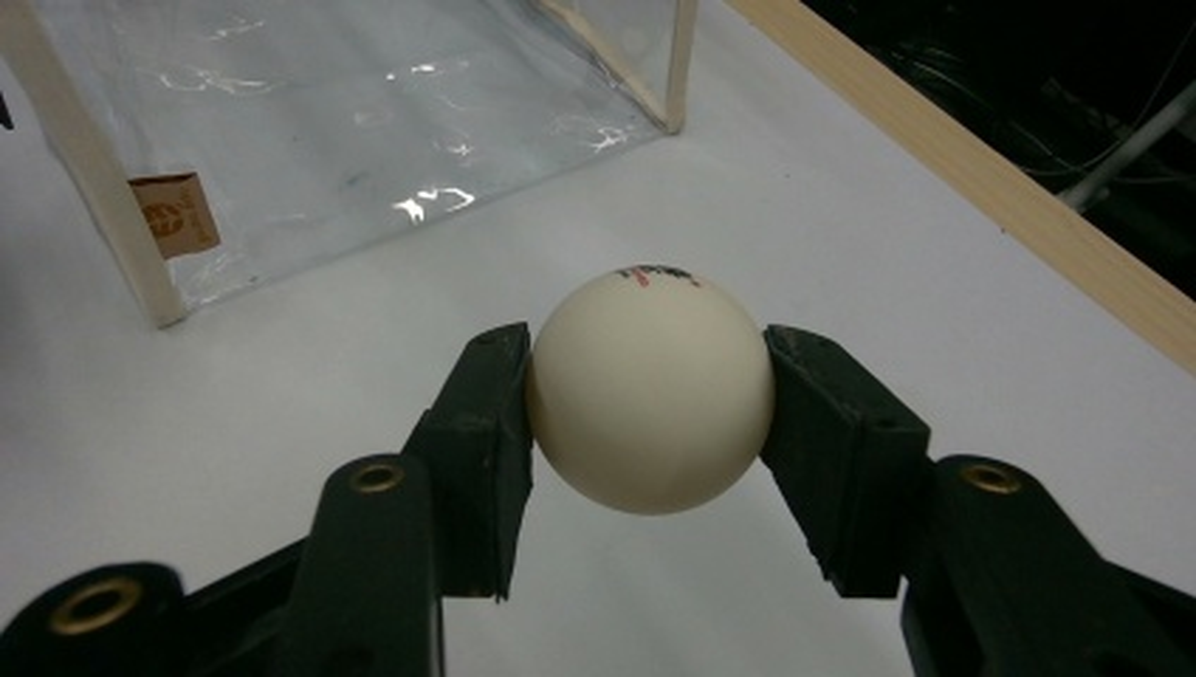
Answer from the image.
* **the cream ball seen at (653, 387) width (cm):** 3.3
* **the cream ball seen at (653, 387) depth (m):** 0.072
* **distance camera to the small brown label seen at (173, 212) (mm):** 189
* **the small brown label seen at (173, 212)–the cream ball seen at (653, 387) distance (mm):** 186
